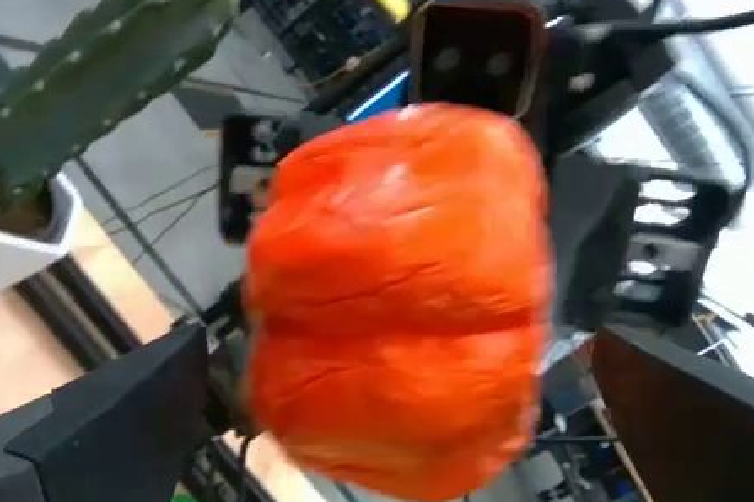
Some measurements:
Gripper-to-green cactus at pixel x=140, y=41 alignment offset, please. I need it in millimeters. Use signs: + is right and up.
(-129, 66)
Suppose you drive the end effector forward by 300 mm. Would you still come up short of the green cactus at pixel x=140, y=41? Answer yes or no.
No.
